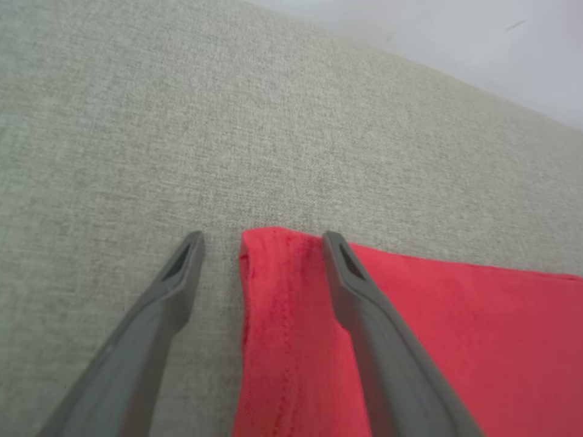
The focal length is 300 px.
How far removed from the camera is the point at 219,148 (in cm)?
10.6

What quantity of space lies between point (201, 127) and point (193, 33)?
55 millimetres

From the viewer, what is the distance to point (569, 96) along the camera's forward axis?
43.2 cm

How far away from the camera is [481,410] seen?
0.349 ft

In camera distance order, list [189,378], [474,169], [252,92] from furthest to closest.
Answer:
[474,169] → [252,92] → [189,378]

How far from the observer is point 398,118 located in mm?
148

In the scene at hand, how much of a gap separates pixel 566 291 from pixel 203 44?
19.9 centimetres

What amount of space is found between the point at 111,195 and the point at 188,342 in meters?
0.050

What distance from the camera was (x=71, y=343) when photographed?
70 millimetres

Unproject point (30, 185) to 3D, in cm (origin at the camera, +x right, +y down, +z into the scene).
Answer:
(-7.7, -1.0, 7.8)

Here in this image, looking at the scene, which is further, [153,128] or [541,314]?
[541,314]

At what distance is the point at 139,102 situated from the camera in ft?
0.332

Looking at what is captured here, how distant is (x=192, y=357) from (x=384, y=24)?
37.5cm

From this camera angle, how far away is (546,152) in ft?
0.630

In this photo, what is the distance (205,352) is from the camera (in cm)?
8.1

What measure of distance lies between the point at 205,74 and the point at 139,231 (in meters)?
0.072

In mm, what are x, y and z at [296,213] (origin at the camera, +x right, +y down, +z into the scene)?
(1, -2, 106)

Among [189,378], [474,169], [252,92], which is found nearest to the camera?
[189,378]

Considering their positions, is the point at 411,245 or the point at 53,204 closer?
the point at 53,204

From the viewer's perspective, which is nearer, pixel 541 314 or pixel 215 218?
pixel 215 218

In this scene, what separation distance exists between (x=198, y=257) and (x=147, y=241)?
1.6 cm

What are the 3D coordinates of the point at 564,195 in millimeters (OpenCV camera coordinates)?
(151, -13, 174)

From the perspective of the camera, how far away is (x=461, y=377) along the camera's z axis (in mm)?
107
